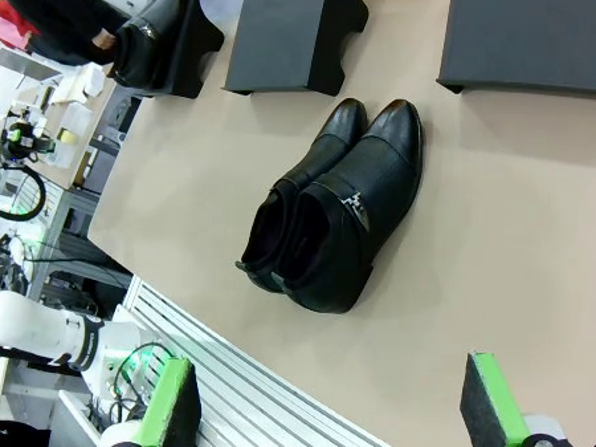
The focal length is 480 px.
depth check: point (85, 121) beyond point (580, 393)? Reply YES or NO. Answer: YES
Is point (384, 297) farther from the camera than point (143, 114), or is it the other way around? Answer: point (143, 114)
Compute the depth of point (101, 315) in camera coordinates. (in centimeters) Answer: 256.9 cm
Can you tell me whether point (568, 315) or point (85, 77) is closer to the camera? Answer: point (568, 315)
